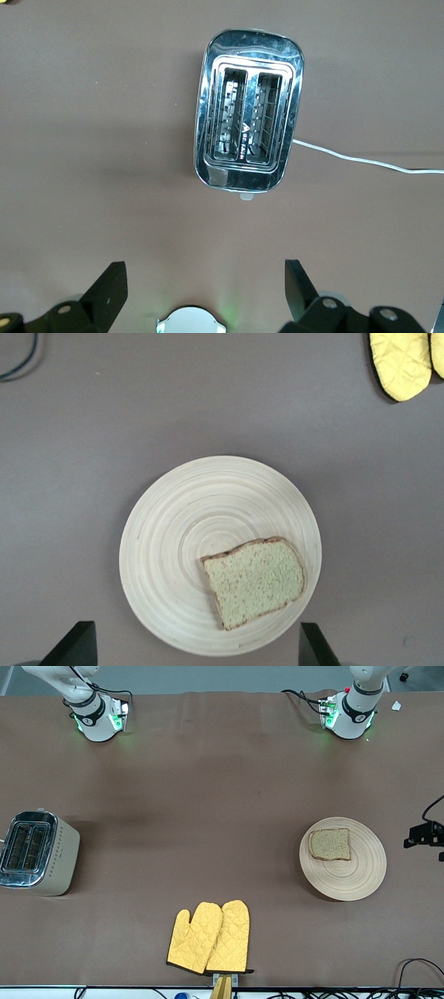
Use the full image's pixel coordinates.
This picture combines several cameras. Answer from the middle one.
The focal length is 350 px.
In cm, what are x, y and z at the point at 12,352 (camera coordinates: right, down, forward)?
(-28.9, -20.3, 47.7)

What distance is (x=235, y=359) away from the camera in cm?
53.0

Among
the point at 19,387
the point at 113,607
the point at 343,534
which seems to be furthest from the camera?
the point at 343,534

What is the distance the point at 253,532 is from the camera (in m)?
0.55

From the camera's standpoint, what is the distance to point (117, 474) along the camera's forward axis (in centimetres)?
51.5

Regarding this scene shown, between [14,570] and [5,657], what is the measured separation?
0.14 m

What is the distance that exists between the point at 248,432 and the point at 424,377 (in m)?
0.30

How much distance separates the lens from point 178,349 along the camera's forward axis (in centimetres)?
51.5

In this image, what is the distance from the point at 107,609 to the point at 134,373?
35.8 centimetres

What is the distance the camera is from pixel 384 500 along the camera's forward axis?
58.9 cm

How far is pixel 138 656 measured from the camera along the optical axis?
0.54 metres

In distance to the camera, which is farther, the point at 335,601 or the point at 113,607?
the point at 335,601

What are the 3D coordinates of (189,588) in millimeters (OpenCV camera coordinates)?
(-51, 140, 535)

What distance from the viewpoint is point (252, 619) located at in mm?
524

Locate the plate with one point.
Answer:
(173, 527)

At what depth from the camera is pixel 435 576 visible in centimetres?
61.5

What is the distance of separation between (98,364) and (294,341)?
29.8 centimetres
